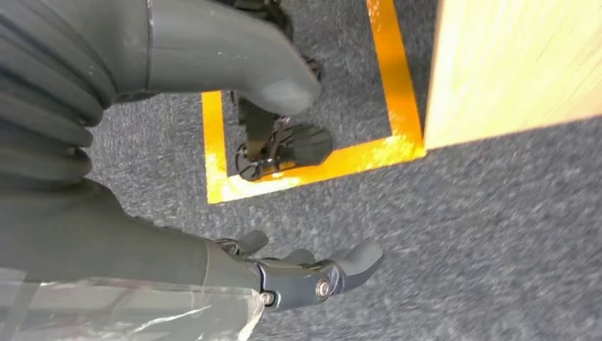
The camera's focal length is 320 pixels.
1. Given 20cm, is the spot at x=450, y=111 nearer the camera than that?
Nope.
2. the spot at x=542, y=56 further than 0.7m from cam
Nope.
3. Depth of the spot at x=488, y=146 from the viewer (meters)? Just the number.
0.603
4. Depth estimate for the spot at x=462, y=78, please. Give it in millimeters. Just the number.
377
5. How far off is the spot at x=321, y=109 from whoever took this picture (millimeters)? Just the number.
745
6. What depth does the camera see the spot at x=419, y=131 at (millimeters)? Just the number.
655
